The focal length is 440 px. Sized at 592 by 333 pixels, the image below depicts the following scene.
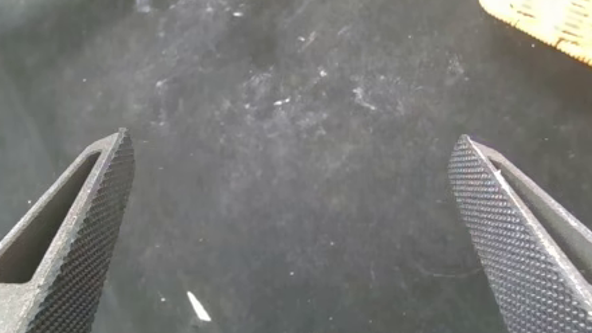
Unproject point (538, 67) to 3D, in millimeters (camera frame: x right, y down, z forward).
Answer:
(147, -60, 277)

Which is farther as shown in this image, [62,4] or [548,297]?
[62,4]

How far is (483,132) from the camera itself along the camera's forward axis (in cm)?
26.8

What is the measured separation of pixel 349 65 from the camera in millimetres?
312

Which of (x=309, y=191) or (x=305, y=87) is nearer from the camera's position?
(x=309, y=191)

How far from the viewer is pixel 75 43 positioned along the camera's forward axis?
0.40m

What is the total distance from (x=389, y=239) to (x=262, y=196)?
0.277 feet

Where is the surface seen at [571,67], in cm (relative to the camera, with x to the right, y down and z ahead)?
(16.3, -5.9, 27.2)

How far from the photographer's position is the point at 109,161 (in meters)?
0.12

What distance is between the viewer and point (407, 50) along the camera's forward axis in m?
0.30

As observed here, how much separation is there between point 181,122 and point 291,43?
0.10m

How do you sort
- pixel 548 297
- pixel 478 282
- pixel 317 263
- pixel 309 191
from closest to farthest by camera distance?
1. pixel 548 297
2. pixel 478 282
3. pixel 317 263
4. pixel 309 191

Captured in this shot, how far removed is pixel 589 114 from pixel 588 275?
204 millimetres

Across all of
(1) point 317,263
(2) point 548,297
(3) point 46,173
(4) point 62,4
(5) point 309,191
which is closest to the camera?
(2) point 548,297

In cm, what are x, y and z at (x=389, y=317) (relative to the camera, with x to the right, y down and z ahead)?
(5.0, 8.0, 23.6)

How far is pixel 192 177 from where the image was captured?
0.997ft

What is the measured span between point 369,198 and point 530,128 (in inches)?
3.93

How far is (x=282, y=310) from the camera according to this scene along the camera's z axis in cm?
25.1

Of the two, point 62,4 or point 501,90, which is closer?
point 501,90

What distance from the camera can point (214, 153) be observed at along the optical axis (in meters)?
0.31

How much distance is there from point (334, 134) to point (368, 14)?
10.2 centimetres

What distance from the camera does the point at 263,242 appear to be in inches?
10.69

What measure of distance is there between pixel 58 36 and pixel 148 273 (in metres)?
0.27
